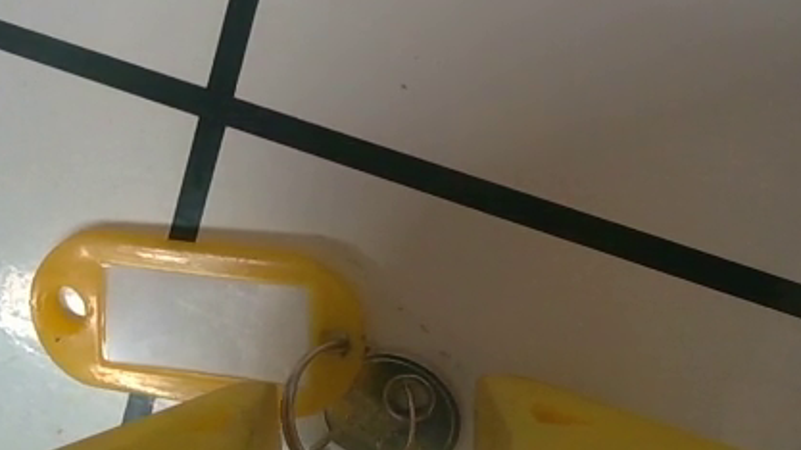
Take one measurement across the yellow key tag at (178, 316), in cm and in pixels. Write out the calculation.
Real span ≈ 4.9 cm
Opposite edges: (32, 294), (364, 344)
Span in pixels = √((364 − 32)² + (344 − 294)²) = 336 px
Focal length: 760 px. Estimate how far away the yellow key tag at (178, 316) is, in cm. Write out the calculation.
Distance = focal length × real span / span in pixels = 760 × 4.9 / 336 = 11.1 cm
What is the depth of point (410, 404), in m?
0.100
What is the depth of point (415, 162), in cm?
9.6
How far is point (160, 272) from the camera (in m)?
0.104
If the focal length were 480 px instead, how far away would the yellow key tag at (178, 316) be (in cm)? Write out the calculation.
Distance = focal length × real span / span in pixels = 480 × 4.9 / 336 = 7.0 cm
